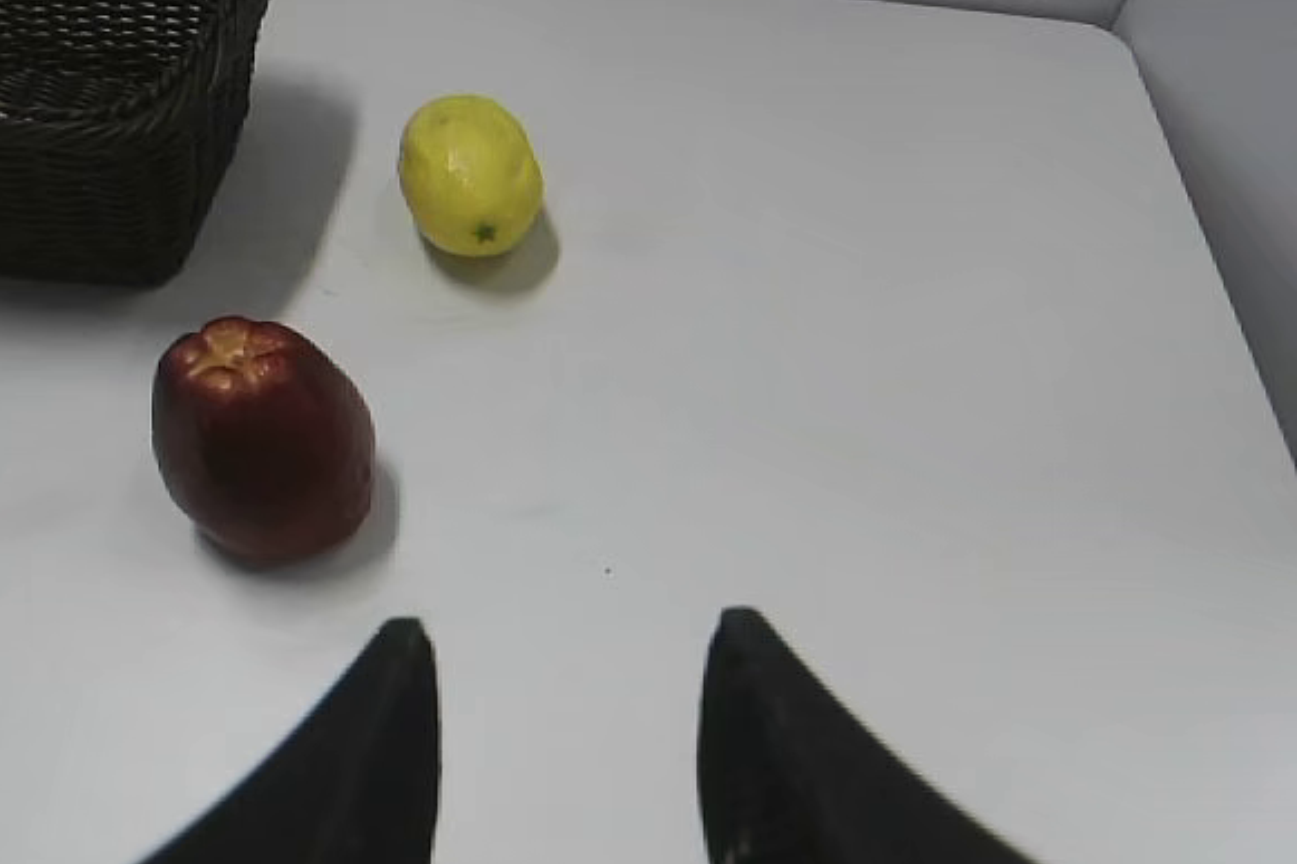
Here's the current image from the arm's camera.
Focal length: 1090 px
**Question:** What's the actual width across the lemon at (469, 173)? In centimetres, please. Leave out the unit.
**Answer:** 5.3

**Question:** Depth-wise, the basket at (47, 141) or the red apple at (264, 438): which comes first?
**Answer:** red apple

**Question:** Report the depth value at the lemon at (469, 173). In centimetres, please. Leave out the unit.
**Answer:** 41.3

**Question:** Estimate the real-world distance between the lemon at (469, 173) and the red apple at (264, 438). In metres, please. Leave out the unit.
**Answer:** 0.149

